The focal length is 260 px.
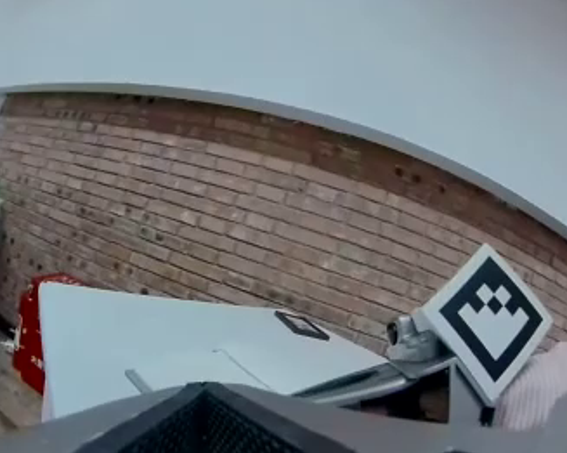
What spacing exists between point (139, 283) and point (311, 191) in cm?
77.3

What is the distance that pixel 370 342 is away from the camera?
95.6 cm

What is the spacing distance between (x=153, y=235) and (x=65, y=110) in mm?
905

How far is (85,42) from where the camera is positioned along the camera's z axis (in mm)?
901

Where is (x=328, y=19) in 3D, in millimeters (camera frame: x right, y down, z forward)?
(224, -805, 939)

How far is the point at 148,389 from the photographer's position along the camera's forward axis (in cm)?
22.6

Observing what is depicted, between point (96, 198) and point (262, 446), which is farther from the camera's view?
point (96, 198)

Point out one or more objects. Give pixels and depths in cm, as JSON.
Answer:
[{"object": "notebook", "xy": [221, 365], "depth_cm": 35.0}]

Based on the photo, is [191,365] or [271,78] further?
[271,78]

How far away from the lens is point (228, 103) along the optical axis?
0.962m

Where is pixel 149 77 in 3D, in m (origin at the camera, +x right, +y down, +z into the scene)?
(-0.493, -0.618, 0.888)

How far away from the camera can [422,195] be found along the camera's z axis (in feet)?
3.364

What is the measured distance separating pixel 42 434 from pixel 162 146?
3.712 ft

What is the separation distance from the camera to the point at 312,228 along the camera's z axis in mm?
992

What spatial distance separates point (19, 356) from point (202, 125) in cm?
133.4

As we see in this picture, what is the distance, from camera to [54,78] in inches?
34.51

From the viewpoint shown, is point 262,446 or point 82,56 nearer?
point 262,446

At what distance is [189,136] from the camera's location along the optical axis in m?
1.013
